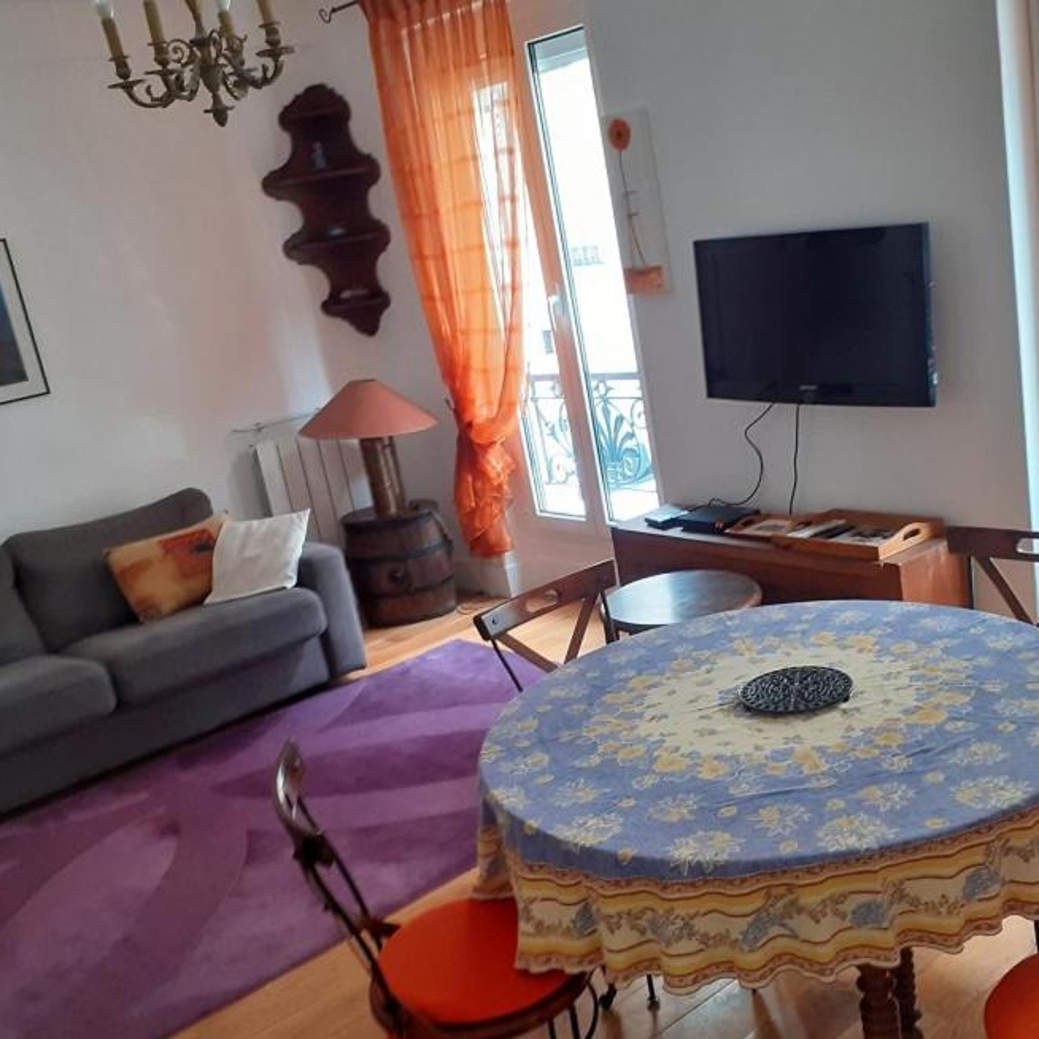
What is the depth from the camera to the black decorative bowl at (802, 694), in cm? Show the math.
Edges: (737, 696), (853, 685)
Actual span across the line of sight ≈ 21.4 cm
Span in the image = √((853 - 737)² + (696 - 685)²) = 117 px
Focal length ≈ 1230 px
Distance from the camera = focal length · actual span / span in the image = 1230 · 21.4 / 117 = 225.0 cm
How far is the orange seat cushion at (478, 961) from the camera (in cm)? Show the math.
Edges: (382, 975), (568, 976)
Actual span across the line of sight ≈ 32.2 cm
Span in the image = √((568 - 382)² + (976 - 975)²) = 186 px
Distance from the camera = focal length · actual span / span in the image = 1230 · 32.2 / 186 = 212.9 cm
